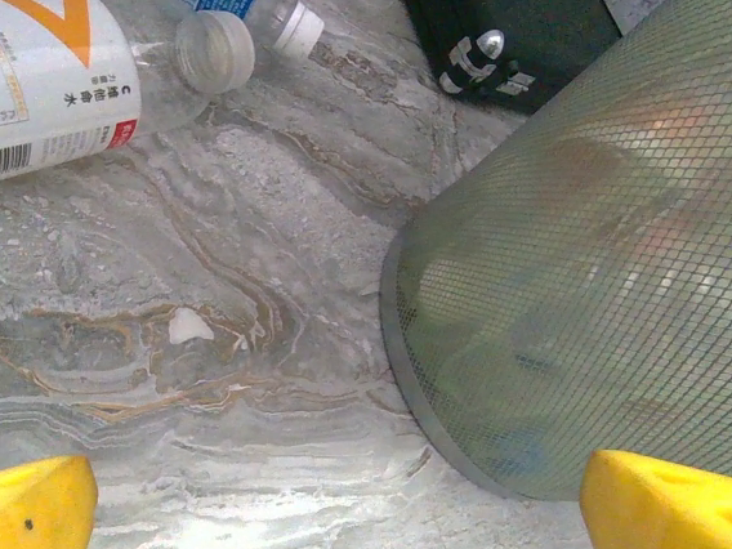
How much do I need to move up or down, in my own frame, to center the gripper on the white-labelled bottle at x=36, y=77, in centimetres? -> up by 6.4 centimeters
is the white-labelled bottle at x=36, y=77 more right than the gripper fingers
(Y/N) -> N
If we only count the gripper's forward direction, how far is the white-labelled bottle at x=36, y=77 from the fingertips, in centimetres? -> about 12.1 centimeters
